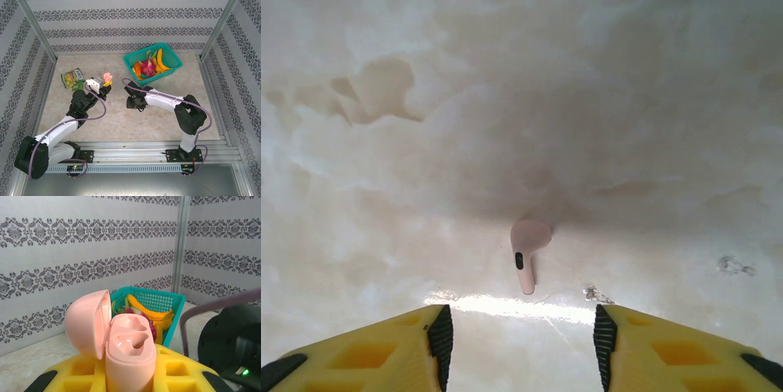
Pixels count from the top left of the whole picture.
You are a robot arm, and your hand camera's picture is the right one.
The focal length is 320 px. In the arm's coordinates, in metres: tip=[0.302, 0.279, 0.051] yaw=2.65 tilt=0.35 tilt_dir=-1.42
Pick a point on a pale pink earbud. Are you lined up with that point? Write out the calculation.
Pale pink earbud: at (526, 249)
Spot straight below the gripper: (546, 264)
Gap right in the image ~ -0.008 m
Gap up in the image ~ 0.008 m
Image right, in the arm's axes = (cos(yaw), sin(yaw)) = (cos(2.65), sin(2.65)) = (-0.882, 0.472)
Image up, in the arm's axes = (-sin(yaw), cos(yaw)) = (-0.472, -0.882)
Move = gap right * image right + gap up * image up = -0.008 * (-0.882, 0.472) + 0.008 * (-0.472, -0.882) = (0.003, -0.011) m
New position = tip + move = (0.302, 0.279) + (0.003, -0.011) = (0.305, 0.268) m
Length of the move = sqrt(0.003**2 + (-0.011)**2) = 0.011 m
Lined up (within 0.02 m)? 0.011 < 0.02, so yes
